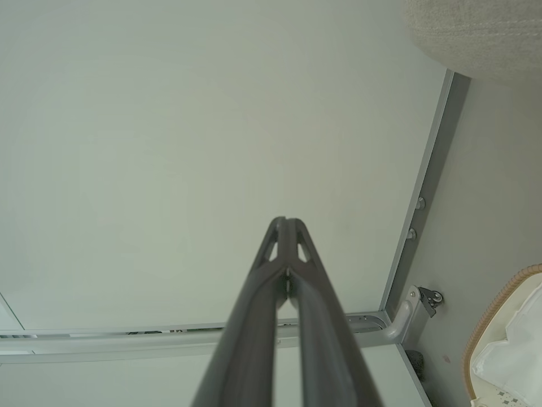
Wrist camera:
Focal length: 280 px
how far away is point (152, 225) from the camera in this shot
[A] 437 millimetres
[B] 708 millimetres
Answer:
B
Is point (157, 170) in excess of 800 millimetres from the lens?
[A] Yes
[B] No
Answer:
B
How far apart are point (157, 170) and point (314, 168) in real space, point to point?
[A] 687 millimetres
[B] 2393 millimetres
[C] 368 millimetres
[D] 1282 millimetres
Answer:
C
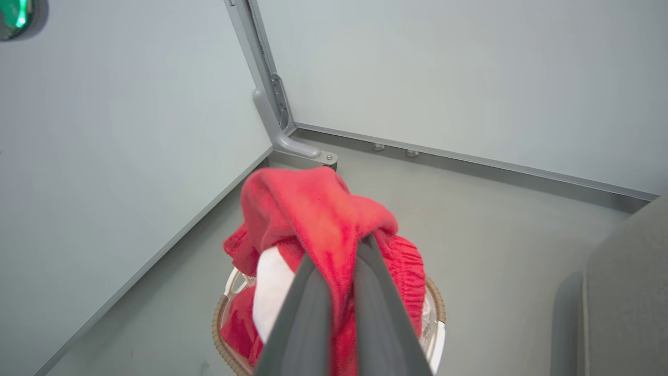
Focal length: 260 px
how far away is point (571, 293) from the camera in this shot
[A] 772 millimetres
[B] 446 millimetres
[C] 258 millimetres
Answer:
B
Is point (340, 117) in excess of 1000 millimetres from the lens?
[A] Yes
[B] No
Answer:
B
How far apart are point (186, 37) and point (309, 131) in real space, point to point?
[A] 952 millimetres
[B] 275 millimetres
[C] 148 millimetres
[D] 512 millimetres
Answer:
D
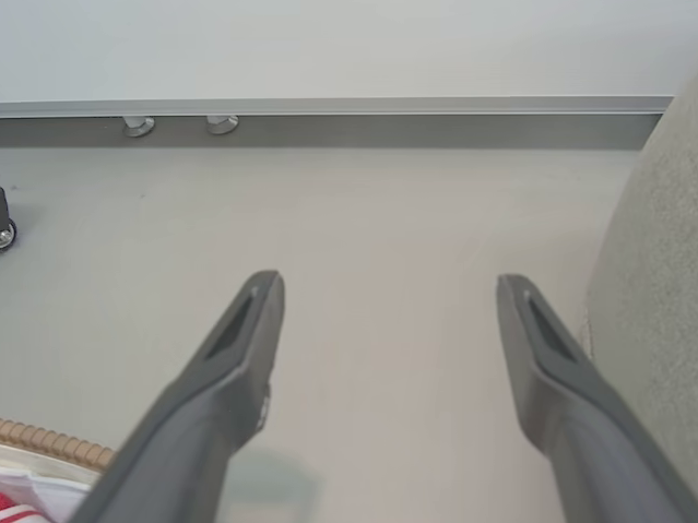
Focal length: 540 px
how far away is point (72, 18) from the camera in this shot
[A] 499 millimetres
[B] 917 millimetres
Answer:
A
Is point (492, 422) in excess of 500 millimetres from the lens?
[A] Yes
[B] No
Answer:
B
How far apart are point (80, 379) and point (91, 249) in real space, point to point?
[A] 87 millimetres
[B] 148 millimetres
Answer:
B
